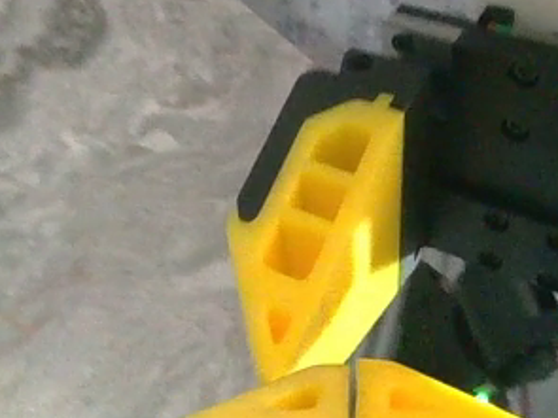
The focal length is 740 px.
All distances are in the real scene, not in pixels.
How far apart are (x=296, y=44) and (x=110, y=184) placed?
360 mm

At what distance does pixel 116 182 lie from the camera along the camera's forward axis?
52.6 centimetres

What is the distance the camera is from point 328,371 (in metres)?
0.089

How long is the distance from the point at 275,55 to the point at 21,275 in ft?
1.210

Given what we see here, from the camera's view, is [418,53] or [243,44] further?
[243,44]

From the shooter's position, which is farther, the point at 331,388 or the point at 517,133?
the point at 517,133

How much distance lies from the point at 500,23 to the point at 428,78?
0.028 m

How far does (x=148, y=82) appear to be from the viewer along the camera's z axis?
0.595 meters

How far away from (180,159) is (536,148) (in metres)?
0.429

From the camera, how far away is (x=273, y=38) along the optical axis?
0.726 m

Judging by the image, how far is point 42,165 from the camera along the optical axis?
19.68 inches

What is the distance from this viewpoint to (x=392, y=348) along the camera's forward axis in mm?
587

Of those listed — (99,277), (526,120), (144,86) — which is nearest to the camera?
(526,120)

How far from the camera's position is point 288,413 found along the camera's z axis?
0.261 feet

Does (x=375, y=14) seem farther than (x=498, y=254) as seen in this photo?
Yes

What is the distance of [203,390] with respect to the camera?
480 mm

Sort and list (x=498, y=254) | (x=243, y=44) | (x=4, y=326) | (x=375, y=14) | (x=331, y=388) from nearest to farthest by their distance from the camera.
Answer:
(x=331, y=388) < (x=498, y=254) < (x=4, y=326) < (x=243, y=44) < (x=375, y=14)

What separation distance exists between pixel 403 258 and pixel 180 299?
13.34 inches

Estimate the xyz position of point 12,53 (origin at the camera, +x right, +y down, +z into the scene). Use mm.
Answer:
(-189, -111, 533)

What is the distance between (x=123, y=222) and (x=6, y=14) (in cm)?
18.3

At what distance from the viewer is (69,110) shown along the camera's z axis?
1.755ft

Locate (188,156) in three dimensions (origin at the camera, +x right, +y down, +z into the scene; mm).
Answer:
(-69, -42, 578)

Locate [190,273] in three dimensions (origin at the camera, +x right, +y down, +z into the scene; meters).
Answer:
(-0.060, 0.043, 0.522)
